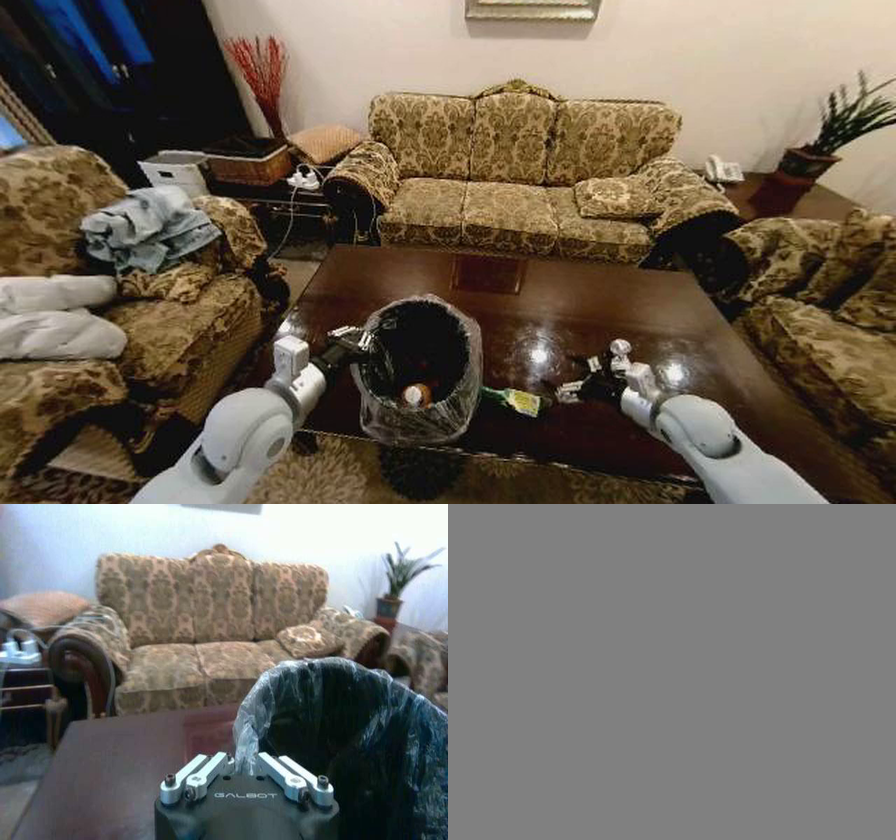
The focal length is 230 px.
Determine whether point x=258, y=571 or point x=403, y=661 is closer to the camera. point x=403, y=661
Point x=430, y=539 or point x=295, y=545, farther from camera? point x=430, y=539
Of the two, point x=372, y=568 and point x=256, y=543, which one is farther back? point x=372, y=568
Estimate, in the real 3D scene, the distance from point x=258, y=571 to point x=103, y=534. 1.3 m
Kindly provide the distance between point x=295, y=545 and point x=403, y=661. 1.3 m
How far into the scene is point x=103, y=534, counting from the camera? 1.9 m
